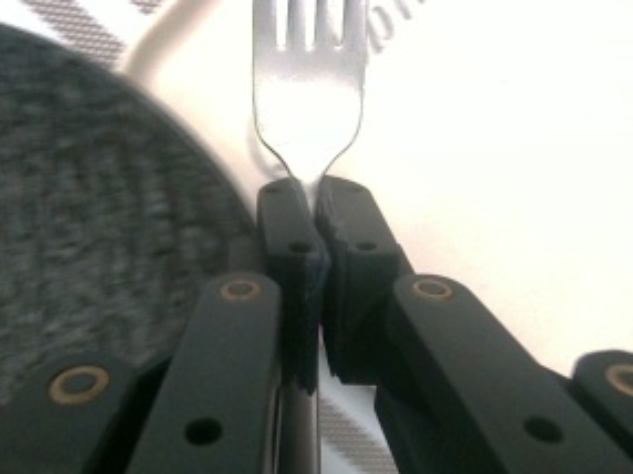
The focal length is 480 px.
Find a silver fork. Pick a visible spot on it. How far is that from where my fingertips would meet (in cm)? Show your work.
Where the fingertips would meet: at (297, 245), depth ≈ 10.8 cm
Silver fork: at (306, 65), depth ≈ 11.3 cm
Ahead = object depth − fingertip depth = 11.3 − 10.8 = 0.5 cm
Right of the fingertips ≈ 0.2 cm
Down from the fingertips ≈ -4.3 cm
Total distance = √(ahead² + right² + down²) = √(0.5² + 0.2² + (-4.3)²) = 4.3 cm
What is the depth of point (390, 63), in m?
0.16
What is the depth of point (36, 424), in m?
0.06
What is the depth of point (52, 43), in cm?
12.5
